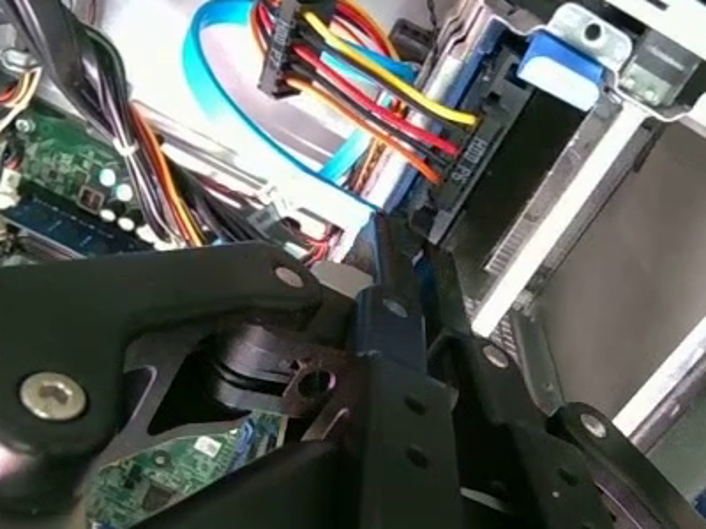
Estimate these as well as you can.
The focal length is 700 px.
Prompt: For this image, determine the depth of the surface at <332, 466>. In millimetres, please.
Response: 85 millimetres

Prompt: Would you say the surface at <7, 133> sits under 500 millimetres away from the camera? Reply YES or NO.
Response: YES

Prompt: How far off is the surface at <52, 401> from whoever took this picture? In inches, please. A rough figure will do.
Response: 3 inches

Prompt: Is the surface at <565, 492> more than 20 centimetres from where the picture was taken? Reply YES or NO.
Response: NO

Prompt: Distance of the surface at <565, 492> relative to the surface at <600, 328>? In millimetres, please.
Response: 175 millimetres

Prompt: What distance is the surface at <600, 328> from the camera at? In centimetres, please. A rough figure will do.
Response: 25 centimetres

